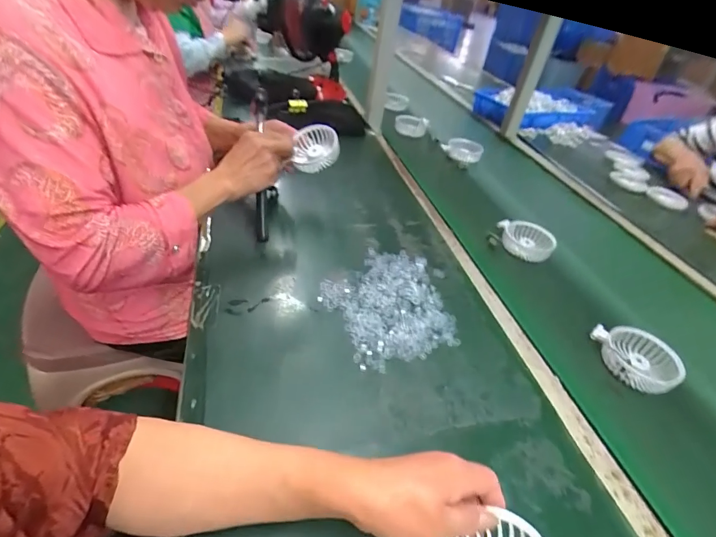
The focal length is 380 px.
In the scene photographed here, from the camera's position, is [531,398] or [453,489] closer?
[453,489]

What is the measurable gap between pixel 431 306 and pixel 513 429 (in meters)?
0.183

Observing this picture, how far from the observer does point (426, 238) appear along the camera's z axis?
0.663 m

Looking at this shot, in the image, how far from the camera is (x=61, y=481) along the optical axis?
0.871ft

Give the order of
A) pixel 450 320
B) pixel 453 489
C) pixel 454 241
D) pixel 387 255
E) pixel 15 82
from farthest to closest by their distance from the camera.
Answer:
pixel 454 241
pixel 387 255
pixel 450 320
pixel 15 82
pixel 453 489

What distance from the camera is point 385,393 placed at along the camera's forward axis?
43.3 cm

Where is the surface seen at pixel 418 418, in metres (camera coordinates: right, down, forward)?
(0.066, 0.164, 0.418)

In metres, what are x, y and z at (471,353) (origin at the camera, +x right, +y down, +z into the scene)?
(0.146, 0.109, 0.491)

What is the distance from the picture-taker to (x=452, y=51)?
2.400m

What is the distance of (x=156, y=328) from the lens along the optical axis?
627 mm

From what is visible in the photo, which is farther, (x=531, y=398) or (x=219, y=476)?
(x=531, y=398)

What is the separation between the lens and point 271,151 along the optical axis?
0.556 meters

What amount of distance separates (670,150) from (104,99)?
134.0cm

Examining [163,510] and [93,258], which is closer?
[163,510]

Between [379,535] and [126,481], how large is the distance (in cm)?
19.6

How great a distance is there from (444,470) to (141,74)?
562mm

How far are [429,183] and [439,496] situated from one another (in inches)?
34.87

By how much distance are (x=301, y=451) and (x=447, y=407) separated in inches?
7.49

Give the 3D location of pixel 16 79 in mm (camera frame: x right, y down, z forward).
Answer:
(-324, -180, 362)

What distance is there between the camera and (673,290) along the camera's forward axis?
0.642 metres

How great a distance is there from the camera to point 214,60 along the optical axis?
3.571 ft

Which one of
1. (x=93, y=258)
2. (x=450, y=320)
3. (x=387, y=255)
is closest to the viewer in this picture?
(x=93, y=258)

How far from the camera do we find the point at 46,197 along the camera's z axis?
0.402 m
